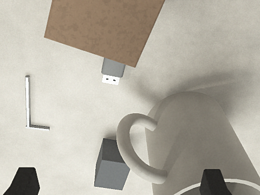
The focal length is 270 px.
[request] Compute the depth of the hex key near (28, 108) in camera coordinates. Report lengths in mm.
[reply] approx. 245 mm
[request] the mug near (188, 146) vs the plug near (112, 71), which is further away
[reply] the plug
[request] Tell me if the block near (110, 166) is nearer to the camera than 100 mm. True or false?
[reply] false
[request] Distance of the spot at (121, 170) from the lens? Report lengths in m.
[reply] approx. 0.257 m
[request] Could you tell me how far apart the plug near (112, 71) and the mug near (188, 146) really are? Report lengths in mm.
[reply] approx. 85 mm
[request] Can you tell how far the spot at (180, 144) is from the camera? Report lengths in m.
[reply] approx. 0.196 m
